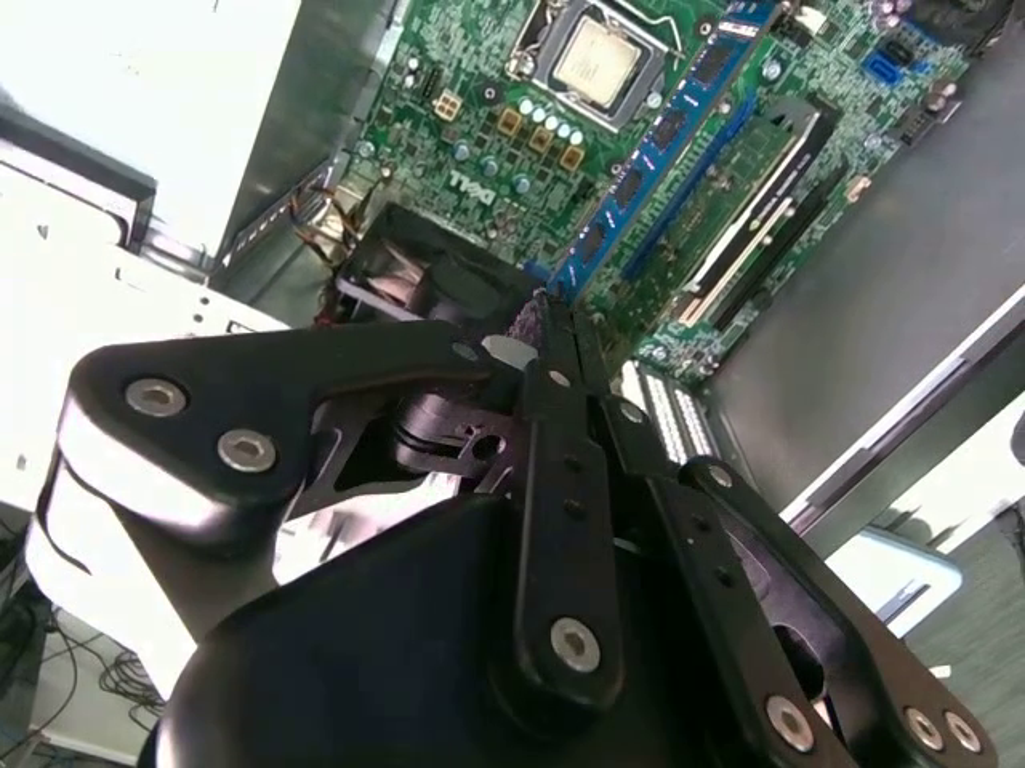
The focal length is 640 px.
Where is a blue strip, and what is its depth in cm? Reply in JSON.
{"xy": [635, 268], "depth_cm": 34.5}
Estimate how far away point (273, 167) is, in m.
0.23
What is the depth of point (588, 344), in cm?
14.7
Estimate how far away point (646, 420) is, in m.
0.13
